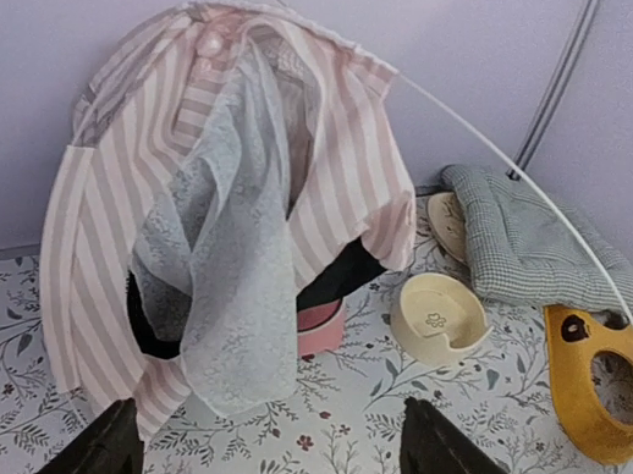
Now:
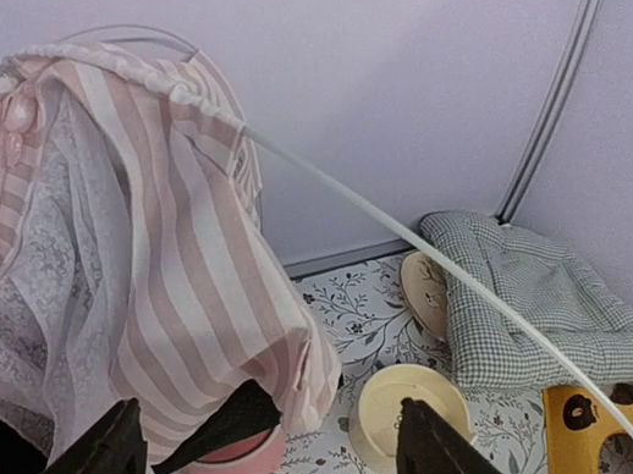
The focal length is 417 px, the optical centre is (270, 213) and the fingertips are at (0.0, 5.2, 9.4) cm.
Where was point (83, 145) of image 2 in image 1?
[264, 72]
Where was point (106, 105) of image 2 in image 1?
[304, 49]
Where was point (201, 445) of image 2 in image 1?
[306, 296]
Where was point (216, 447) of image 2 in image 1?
[309, 306]
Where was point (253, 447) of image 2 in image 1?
[323, 320]
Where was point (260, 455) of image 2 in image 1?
[326, 329]
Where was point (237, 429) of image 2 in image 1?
[328, 289]
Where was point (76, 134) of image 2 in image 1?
[260, 64]
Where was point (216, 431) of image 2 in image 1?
[320, 285]
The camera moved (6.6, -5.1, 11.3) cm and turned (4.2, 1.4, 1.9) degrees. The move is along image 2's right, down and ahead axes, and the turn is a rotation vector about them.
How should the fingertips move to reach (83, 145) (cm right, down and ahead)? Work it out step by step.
Match in image 1: (264, 72)
Lens distortion: too large to triangulate
Estimated depth: about 16.2 cm
Right of the camera: about -7.8 cm
Down from the camera: about -2.8 cm
Offset = (right, down, depth) - fingertips = (-7.8, -2.8, 16.2) - (0.0, 5.2, 9.4) = (-7.8, -8.0, 6.8) cm
Between the fingers? no
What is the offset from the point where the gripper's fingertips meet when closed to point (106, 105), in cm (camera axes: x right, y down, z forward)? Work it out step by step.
Match in image 1: (304, 49)
Lens distortion: too large to triangulate
Estimated depth: about 15.6 cm
Right of the camera: about -6.6 cm
Down from the camera: about -4.3 cm
Offset = (right, down, depth) - fingertips = (-6.6, -4.3, 15.6) - (0.0, 5.2, 9.4) = (-6.6, -9.5, 6.2) cm
Between the fingers? no
